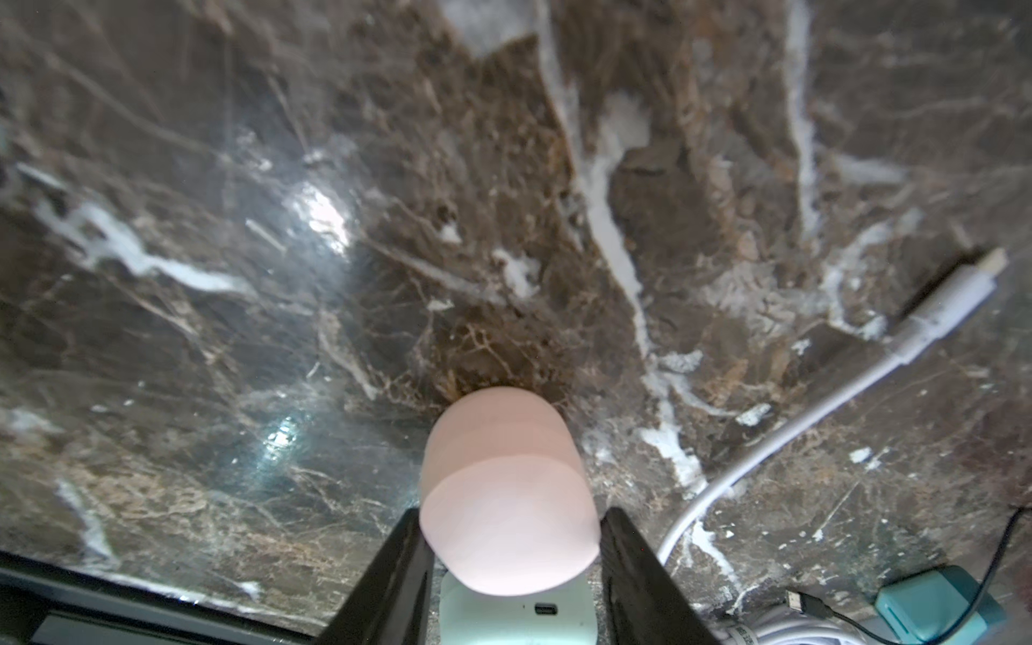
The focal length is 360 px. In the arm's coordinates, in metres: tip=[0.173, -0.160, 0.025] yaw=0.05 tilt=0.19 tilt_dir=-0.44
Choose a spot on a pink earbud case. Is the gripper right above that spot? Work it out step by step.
Pink earbud case: pixel (504, 492)
Going straight down, the gripper lands at: (511, 526)
Error right in the image ≈ -0.003 m
Error up in the image ≈ 0.023 m
Image right, in the arm's axes = (cos(yaw), sin(yaw)) = (cos(0.05), sin(0.05)) = (0.999, 0.050)
Image up, in the arm's axes = (-sin(yaw), cos(yaw)) = (-0.050, 0.999)
Move = error right × image right + error up × image up = -0.003 × (0.999, 0.050) + 0.023 × (-0.050, 0.999) = (-0.004, 0.023) m
Goal = tip + move = (0.173, -0.160) + (-0.004, 0.023) = (0.169, -0.137) m
Distance to move = √((-0.004)² + 0.023²) = 0.023 m
Lined up (within 0.02 m)? 0.023 ≥ 0.02, so no
